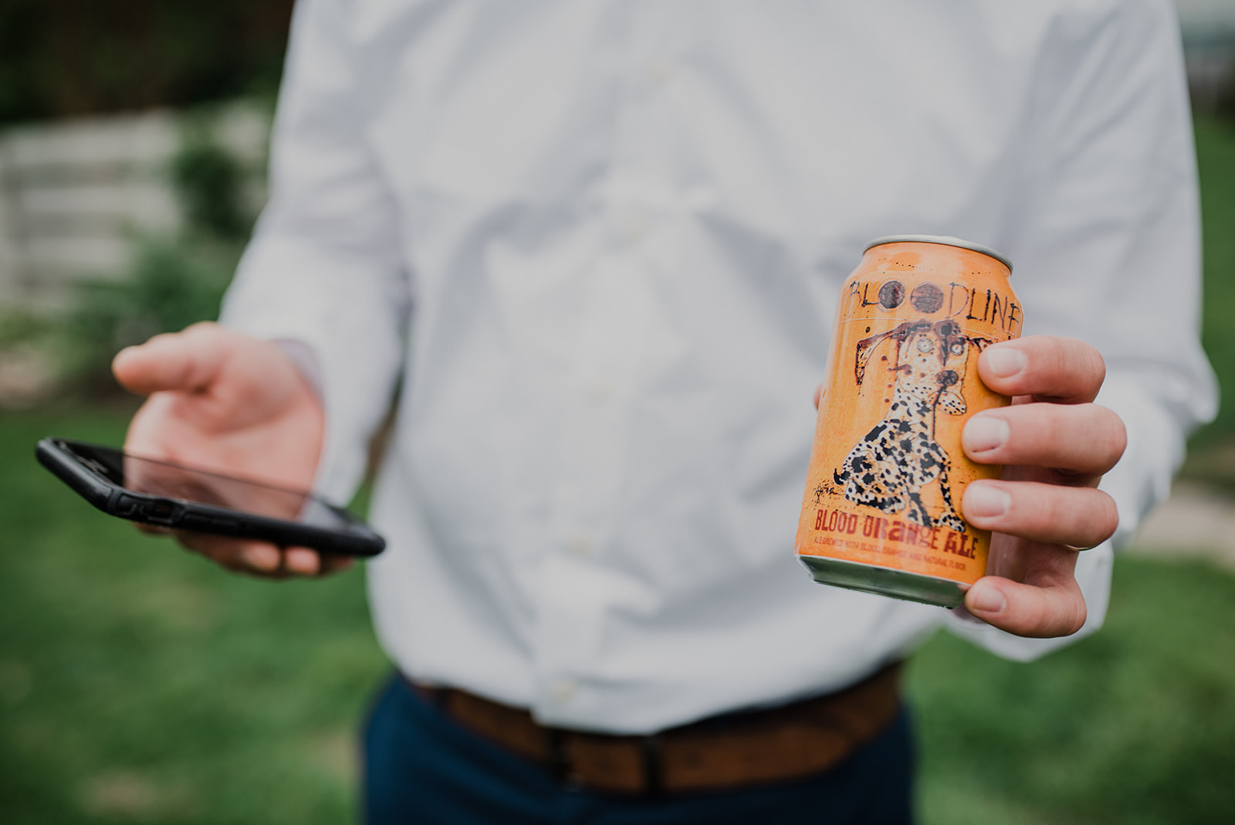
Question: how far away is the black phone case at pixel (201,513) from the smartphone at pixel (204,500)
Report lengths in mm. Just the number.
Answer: 31

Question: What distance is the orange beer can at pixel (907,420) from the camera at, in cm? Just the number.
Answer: 42.8

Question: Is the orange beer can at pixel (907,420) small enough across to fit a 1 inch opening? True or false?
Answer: False.

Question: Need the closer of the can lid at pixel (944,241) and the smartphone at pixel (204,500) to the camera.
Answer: can lid

